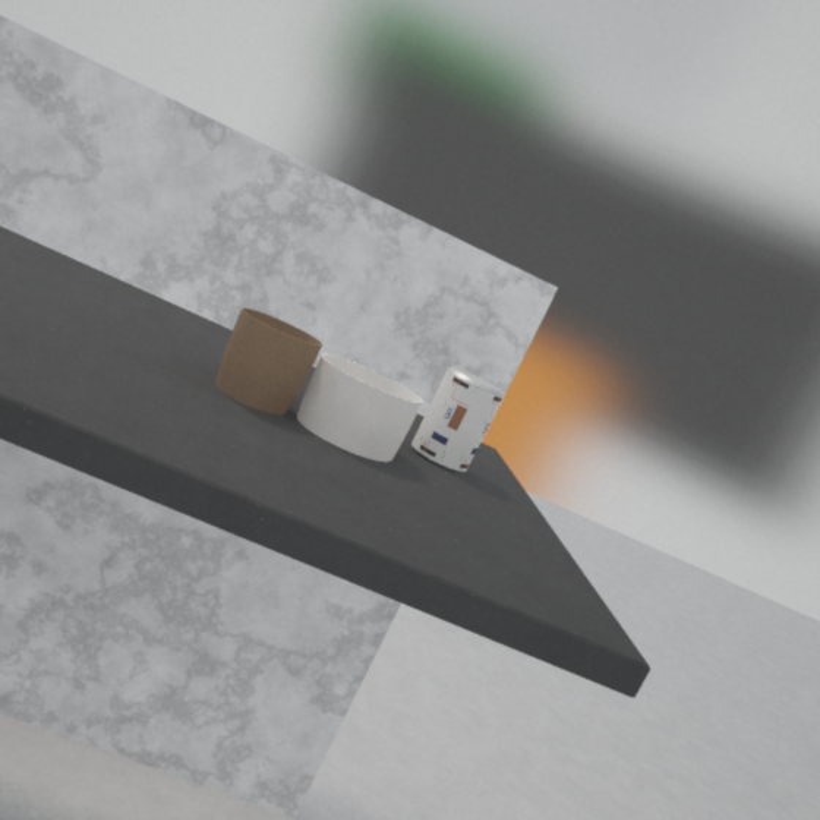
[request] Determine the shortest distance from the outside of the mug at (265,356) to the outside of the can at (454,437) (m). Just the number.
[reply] 0.170
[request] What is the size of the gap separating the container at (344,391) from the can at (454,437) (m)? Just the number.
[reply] 0.055
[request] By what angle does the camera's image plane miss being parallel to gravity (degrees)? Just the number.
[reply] 9
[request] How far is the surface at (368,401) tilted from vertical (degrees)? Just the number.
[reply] 1
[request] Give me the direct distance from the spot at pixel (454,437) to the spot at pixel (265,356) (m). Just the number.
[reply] 0.257
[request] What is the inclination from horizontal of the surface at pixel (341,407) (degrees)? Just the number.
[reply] 88
